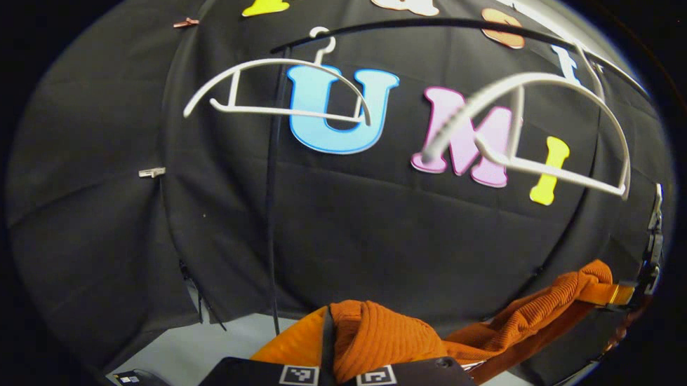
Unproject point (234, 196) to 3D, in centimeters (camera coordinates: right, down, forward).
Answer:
(-39.1, 1.0, 73.5)

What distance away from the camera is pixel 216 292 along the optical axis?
88.6 centimetres

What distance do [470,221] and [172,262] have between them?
120.6 centimetres

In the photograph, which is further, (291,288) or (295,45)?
(291,288)

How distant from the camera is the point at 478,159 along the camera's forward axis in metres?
0.600

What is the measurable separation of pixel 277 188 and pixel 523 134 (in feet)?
2.791

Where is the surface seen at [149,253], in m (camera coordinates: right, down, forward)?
(-0.808, 0.273, 0.633)

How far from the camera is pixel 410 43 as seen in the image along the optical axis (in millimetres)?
541

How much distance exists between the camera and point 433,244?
2.332 feet

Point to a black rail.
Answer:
(423, 23)

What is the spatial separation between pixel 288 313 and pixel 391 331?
43.21 inches

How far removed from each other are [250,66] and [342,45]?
50.7 cm

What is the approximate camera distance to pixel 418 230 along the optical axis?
69.4 cm

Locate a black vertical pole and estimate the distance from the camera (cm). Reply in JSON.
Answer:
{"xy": [271, 194], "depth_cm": 48.5}

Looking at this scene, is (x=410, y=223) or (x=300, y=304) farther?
(x=300, y=304)

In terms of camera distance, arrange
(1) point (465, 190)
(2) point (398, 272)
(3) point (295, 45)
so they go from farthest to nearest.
(2) point (398, 272) > (1) point (465, 190) > (3) point (295, 45)

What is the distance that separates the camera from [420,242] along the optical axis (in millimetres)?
711

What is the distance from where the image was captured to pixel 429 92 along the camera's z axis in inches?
22.20

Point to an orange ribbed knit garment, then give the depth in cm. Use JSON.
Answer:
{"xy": [381, 341], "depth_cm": 8.4}

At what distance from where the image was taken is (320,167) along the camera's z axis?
2.129 ft
